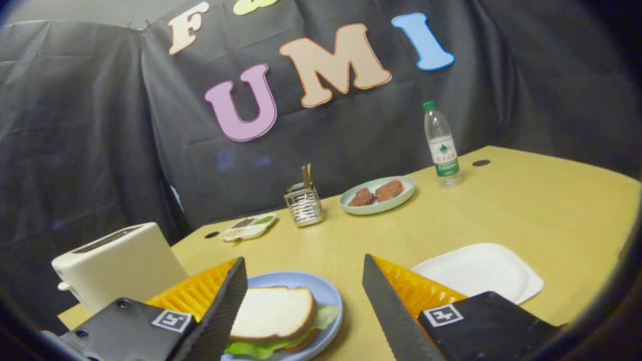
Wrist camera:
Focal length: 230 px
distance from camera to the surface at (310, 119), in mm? Approximately 876 millimetres.
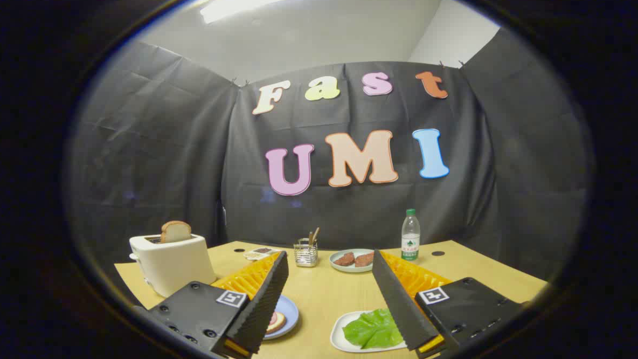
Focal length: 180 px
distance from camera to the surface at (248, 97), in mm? Approximately 1211 millimetres.
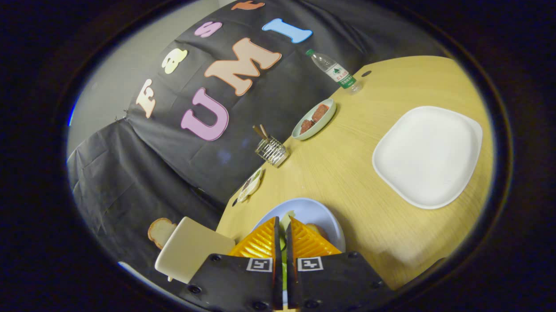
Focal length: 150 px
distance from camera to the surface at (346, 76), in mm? Approximately 364 millimetres.
